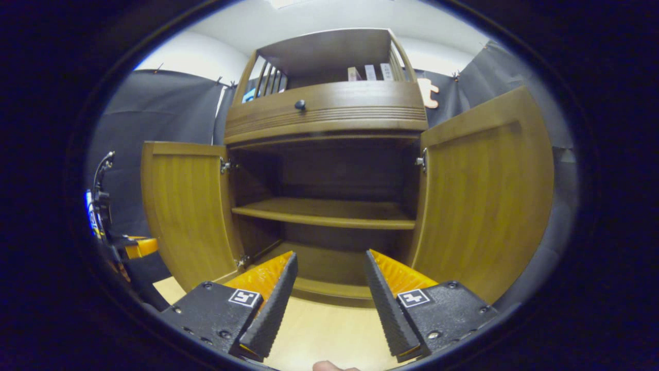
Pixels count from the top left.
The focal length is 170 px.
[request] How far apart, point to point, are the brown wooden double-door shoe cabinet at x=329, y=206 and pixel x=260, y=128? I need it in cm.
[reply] 32.9 centimeters
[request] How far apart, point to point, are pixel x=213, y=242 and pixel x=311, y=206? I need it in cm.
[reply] 33.9 centimeters
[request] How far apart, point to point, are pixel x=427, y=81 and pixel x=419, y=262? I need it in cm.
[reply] 107.1 centimeters
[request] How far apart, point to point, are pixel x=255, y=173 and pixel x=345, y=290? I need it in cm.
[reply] 53.4 centimeters
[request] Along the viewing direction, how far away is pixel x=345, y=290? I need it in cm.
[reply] 41.1 centimeters
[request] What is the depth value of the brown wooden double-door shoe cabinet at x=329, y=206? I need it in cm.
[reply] 50.8 centimeters
